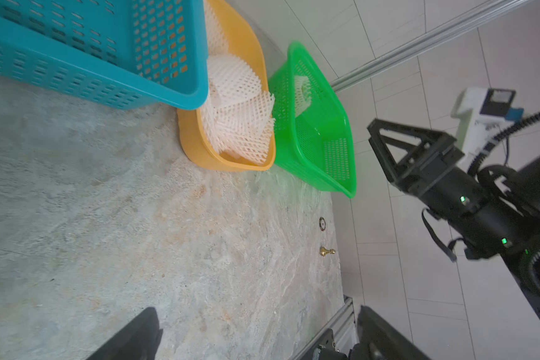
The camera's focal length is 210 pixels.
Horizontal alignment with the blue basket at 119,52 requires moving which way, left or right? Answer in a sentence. Compared with the jaws, the blue basket at 119,52 is off to the left.
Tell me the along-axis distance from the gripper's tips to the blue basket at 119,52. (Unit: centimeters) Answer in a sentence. The forward offset of the blue basket at 119,52 from the gripper's fingertips along the approach axis is 22.8 centimeters.
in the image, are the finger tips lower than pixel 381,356 No.
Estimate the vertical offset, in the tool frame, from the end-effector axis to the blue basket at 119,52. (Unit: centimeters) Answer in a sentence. In the tool frame, the vertical correction needed to align with the blue basket at 119,52 is 11.6 centimeters up.
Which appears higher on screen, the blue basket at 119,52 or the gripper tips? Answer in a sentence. In the image, the blue basket at 119,52 appears higher than the gripper tips.
